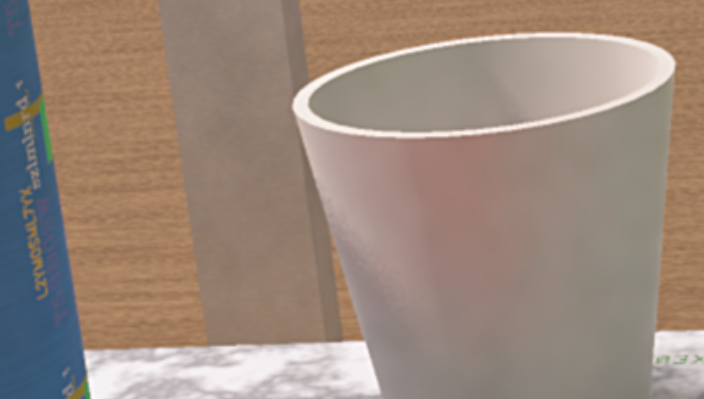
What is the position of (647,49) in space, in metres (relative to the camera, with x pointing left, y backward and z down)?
(-0.064, -0.565, -0.032)

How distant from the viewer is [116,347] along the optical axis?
296.3 centimetres

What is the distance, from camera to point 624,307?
54.5 cm

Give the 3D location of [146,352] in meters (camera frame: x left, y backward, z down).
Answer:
(0.050, -0.648, 0.037)

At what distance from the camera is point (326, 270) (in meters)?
2.171

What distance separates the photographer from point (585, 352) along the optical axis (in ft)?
1.780

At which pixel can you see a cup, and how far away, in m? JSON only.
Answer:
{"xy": [501, 235], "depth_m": 0.527}

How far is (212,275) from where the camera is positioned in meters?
2.167

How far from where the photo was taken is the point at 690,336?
610 mm

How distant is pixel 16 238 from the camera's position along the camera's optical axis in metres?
0.549

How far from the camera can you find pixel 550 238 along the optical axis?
20.81 inches

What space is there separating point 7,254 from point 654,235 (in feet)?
0.440
